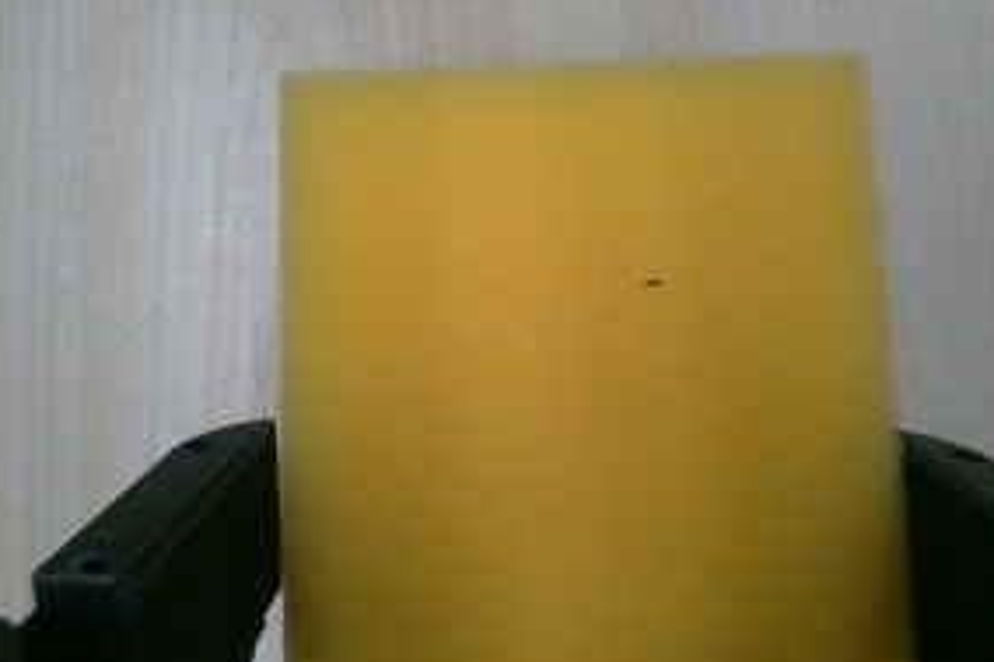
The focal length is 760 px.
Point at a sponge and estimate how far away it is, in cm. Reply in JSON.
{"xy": [600, 646], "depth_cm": 7.2}
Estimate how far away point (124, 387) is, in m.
0.122
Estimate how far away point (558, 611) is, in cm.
7.2
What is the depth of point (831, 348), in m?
0.076
